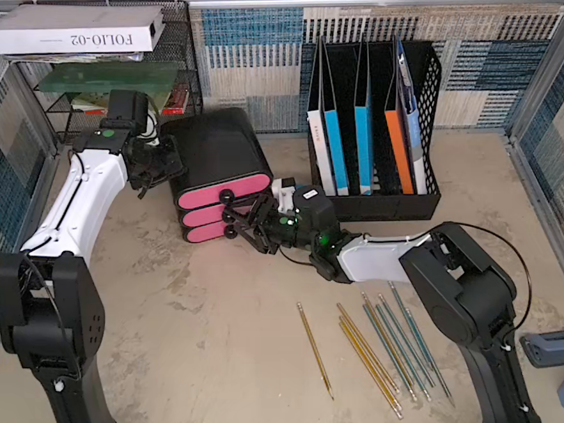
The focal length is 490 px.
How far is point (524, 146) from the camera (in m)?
1.25
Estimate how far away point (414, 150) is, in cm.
90.8
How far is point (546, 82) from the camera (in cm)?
112.6
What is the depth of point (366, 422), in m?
0.81
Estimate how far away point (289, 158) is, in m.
1.20
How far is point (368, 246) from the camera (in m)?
0.72
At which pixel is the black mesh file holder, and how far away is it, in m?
(368, 150), 0.923 m
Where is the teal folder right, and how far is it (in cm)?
(363, 128), 87.8 cm
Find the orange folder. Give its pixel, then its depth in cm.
(405, 169), 97.0 cm
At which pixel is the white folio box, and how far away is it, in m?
(45, 29), 0.799 m
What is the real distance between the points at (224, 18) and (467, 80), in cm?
59.5
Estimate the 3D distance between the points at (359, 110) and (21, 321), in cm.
60.7
